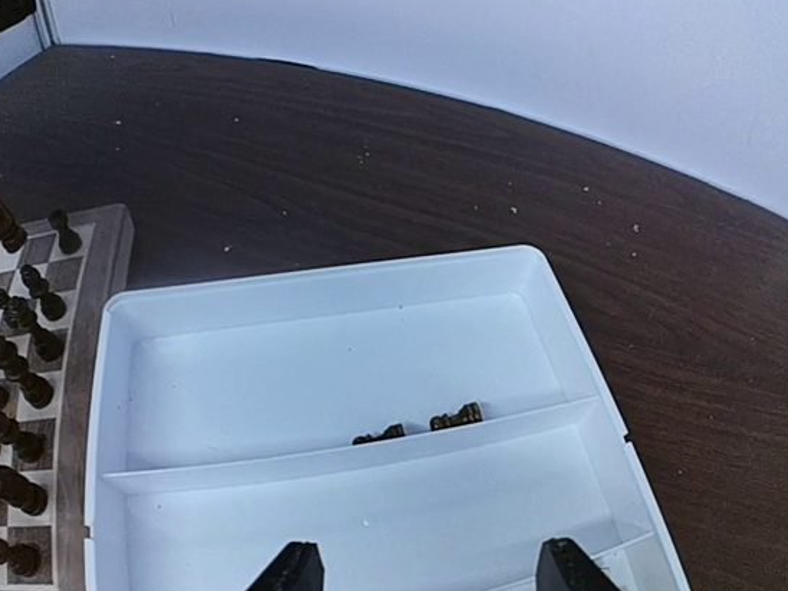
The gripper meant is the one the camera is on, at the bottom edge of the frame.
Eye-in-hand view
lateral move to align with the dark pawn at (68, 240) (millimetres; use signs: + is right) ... -248
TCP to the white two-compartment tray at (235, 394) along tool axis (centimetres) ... 15.5
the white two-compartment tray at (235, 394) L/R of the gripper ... left
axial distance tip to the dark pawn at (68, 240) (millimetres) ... 206
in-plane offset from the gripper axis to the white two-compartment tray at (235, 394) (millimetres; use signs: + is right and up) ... -108, -64
